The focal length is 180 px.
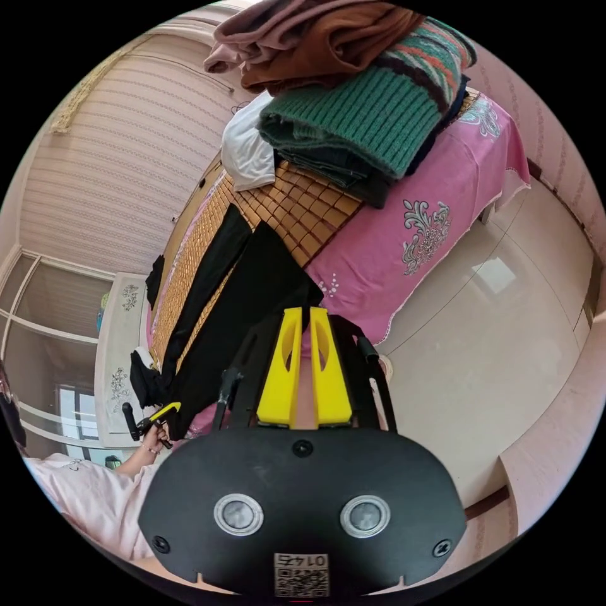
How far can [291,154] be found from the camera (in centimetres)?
21.7

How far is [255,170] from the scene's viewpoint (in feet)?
1.070

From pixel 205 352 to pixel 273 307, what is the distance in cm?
25.6

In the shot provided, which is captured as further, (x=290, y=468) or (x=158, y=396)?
(x=158, y=396)

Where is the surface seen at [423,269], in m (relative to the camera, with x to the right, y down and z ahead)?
(0.230, -0.076, 0.290)

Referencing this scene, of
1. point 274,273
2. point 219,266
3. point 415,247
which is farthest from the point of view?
point 219,266

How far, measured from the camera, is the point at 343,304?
0.233 metres

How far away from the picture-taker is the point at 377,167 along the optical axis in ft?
0.450

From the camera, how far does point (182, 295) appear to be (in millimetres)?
655

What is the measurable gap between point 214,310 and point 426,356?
2.176 feet

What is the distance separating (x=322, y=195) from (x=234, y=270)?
222 millimetres

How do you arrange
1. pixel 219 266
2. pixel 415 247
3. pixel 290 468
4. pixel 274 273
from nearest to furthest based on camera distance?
pixel 290 468
pixel 415 247
pixel 274 273
pixel 219 266

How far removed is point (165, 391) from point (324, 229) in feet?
3.146

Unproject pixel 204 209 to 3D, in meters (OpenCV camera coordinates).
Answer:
(-0.502, -0.496, 0.728)

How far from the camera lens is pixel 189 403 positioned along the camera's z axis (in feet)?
1.425

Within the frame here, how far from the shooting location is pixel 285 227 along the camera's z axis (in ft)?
0.921

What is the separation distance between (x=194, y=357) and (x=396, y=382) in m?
0.669

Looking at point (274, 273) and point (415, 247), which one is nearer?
point (415, 247)

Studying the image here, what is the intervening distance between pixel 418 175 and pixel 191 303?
0.633 metres

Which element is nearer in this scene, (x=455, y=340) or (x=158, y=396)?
(x=455, y=340)

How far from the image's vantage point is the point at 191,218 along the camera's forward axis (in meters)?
0.908

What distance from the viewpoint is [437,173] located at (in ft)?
0.475

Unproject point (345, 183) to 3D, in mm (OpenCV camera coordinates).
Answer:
(50, -150, 178)
